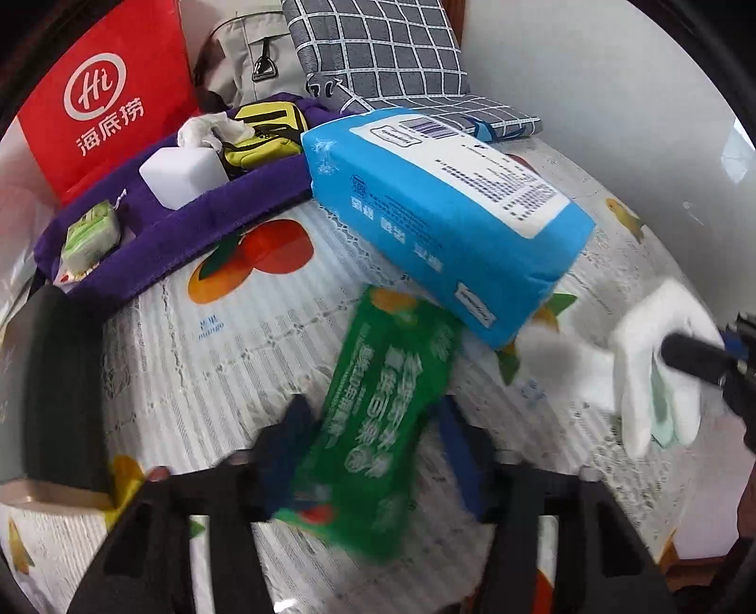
- How wide is the green packet located at (353,482), for grasping purposes?
Options: 0.043 m | 0.011 m | 0.086 m | 0.022 m
- 0.043 m
- Say which is nearer to the lens: the white block or the green packet located at (353,482).
Options: the green packet | the white block
- the green packet
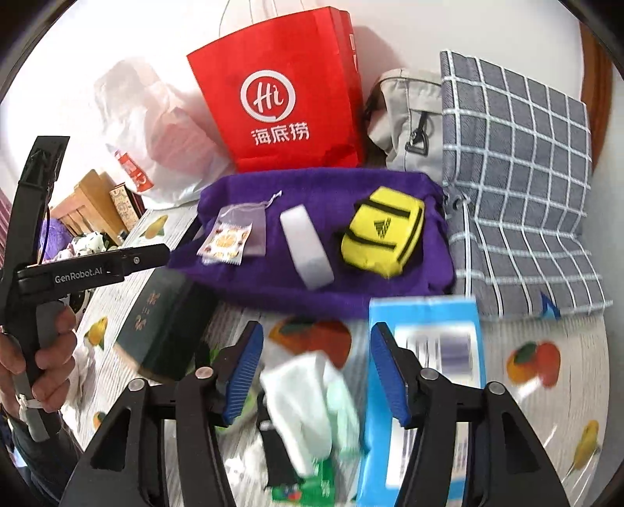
- How wide is the white sponge block, for grasping purposes?
Options: 0.059 m | 0.114 m | 0.031 m
- 0.031 m
- Say which is nearer to the lens: the white sponge block or the white cloth located at (308,400).
Options: the white sponge block | the white cloth
- the white cloth
